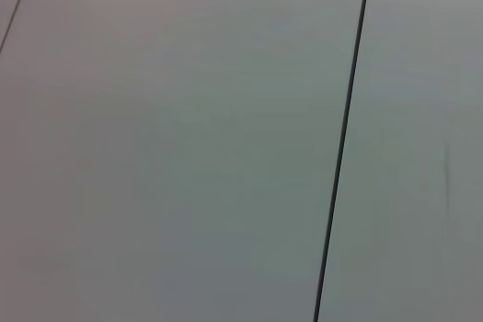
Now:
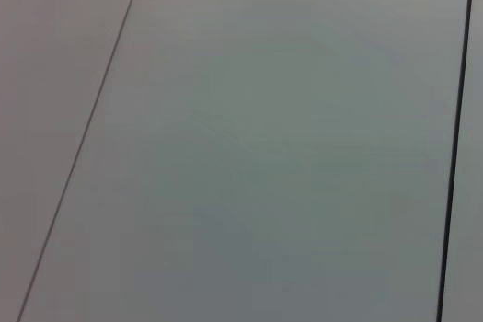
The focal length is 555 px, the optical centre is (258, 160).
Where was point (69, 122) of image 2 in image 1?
out of view
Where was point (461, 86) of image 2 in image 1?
[358, 41]
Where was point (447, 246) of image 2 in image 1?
[337, 189]
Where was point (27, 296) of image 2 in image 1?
out of view
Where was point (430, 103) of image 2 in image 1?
[329, 57]
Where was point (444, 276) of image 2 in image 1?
[333, 216]
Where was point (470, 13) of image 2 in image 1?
out of view
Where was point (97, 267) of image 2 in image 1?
[2, 212]
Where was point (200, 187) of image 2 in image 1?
[108, 133]
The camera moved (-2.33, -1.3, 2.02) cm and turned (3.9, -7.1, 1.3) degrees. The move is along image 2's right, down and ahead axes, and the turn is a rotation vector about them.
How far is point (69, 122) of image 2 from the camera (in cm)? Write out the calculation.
Match in image 1: out of view, so can't triangulate
Depth ≈ 71.1 cm
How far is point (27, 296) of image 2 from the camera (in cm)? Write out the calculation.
Match in image 1: out of view, so can't triangulate
Depth ≈ 64.6 cm
